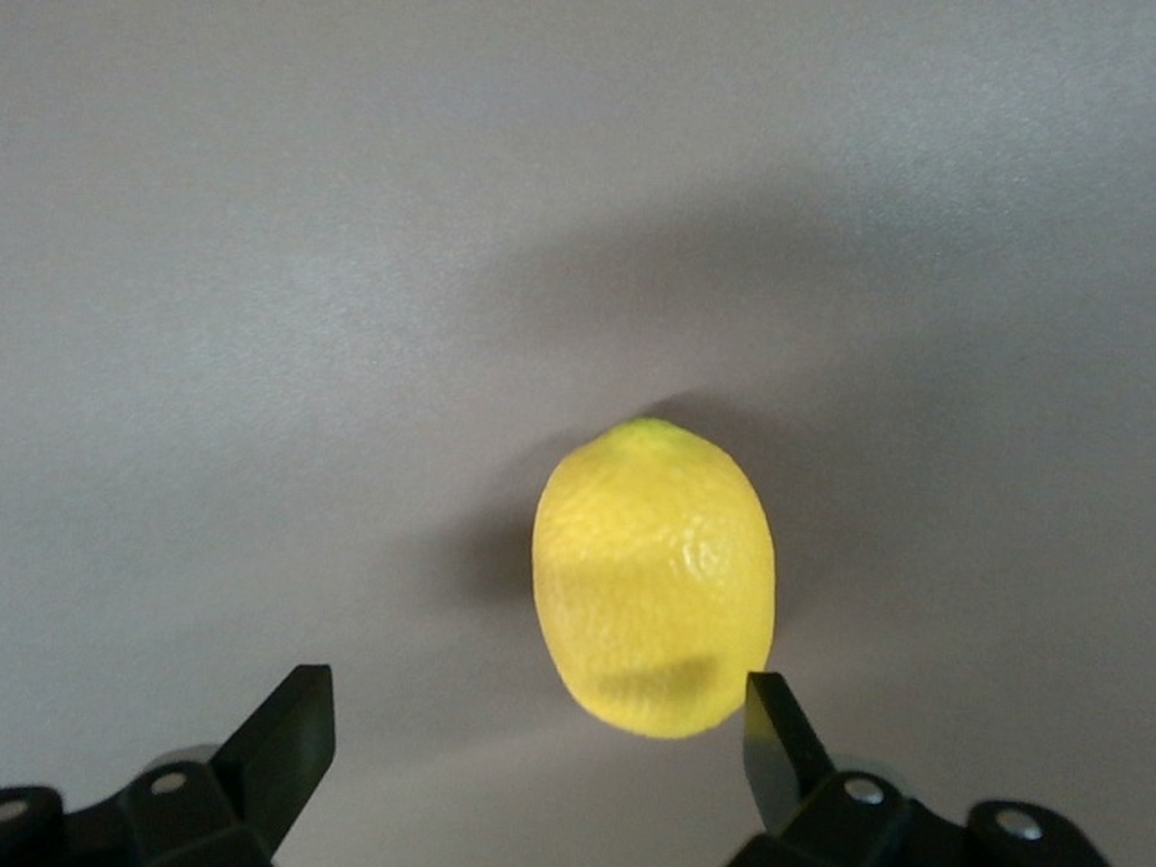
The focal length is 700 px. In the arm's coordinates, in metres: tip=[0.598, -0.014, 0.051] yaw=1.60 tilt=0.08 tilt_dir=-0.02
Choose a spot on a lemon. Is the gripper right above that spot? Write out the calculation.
Lemon: at (654, 578)
Where the gripper would land: (551, 609)
Gap right in the image ≈ 0.027 m
Gap up in the image ≈ 0.031 m
Image right, in the arm's axes = (cos(yaw), sin(yaw)) = (cos(1.60), sin(1.60)) = (-0.029, 1.000)
Image up, in the arm's axes = (-sin(yaw), cos(yaw)) = (-1.000, -0.029)
Move = gap right * image right + gap up * image up = 0.027 * (-0.029, 1.000) + 0.031 * (-1.000, -0.029) = (-0.032, 0.026) m
Target = tip + move = (0.598, -0.014) + (-0.032, 0.026) = (0.566, 0.012) m
Distance to move = sqrt((-0.032)^2 + 0.026^2) = 0.041 m
Lined up (within 0.02 m)? 0.041 >= 0.02, so no
